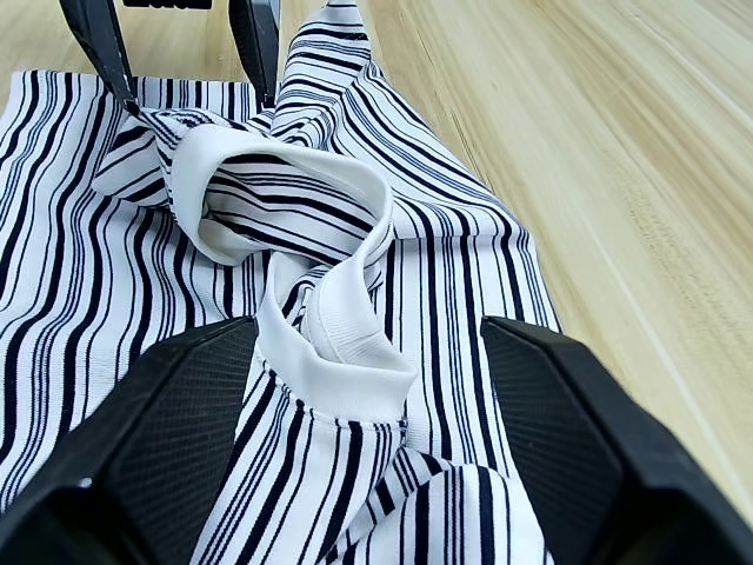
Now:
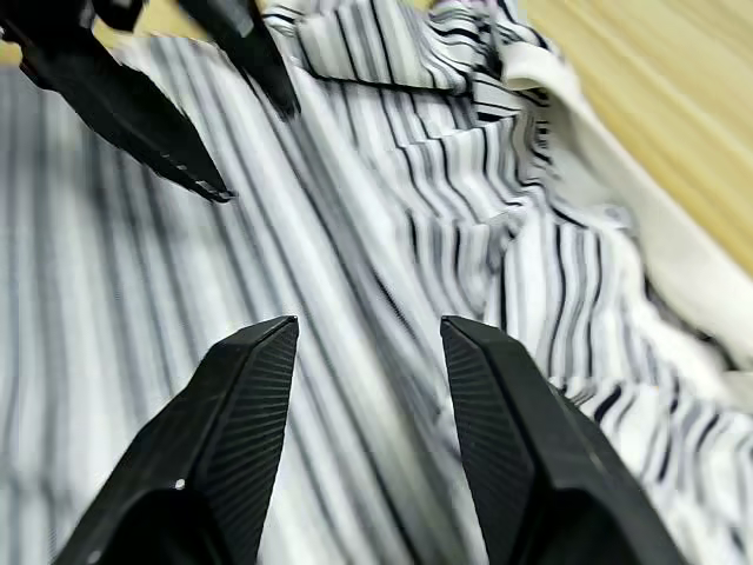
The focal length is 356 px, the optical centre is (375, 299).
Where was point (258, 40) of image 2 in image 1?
moved
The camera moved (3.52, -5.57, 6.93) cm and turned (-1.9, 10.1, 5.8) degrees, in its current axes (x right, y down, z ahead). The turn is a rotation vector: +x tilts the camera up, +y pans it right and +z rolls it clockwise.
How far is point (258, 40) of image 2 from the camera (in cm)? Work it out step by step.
In image 1: it moved, so can't triangulate
Estimated depth ≈ 13.4 cm
